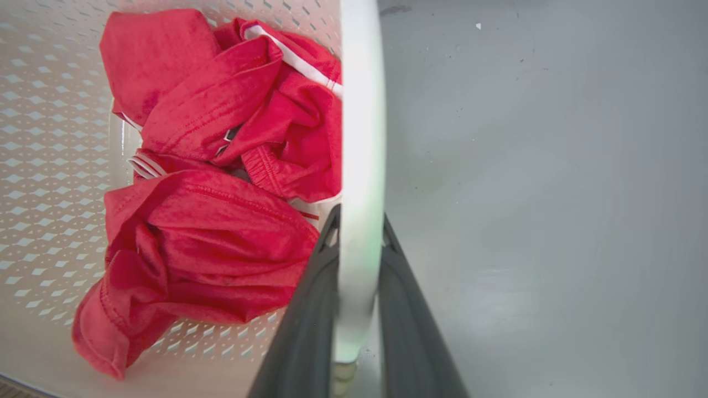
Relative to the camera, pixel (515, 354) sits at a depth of 27 cm.
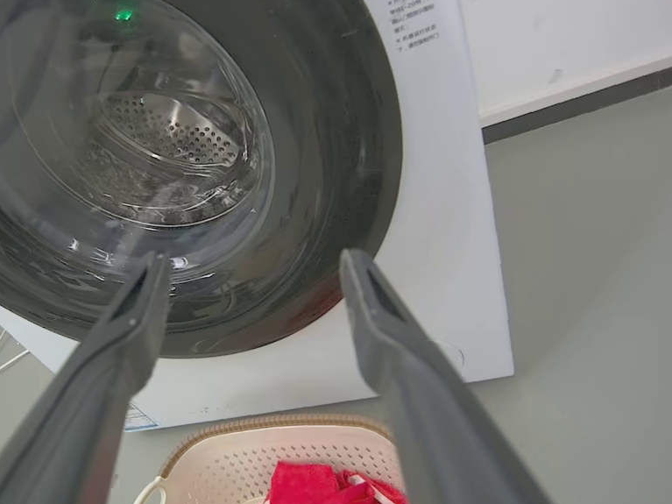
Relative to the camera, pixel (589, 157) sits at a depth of 93 cm.
